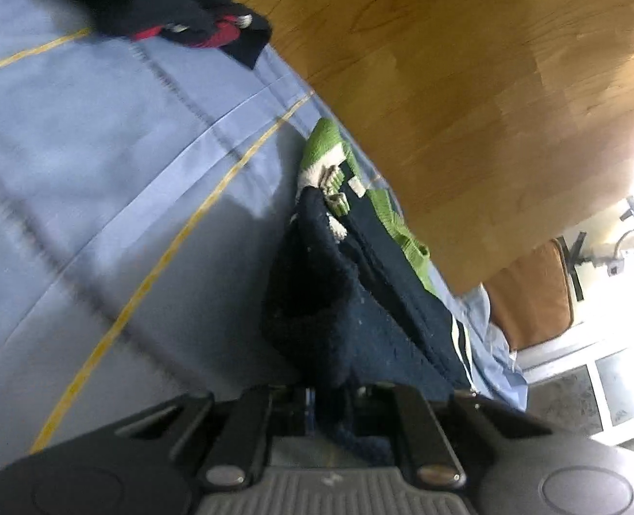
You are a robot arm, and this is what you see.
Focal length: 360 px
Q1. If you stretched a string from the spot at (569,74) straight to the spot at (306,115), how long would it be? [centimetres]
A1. 38.8 cm.

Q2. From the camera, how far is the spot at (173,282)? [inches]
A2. 6.8 in.

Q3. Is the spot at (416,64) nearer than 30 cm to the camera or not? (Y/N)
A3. N.

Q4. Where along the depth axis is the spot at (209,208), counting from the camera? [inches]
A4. 8.5 in.

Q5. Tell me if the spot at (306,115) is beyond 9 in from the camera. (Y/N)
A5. Y.

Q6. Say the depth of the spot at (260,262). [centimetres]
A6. 23.5 cm.

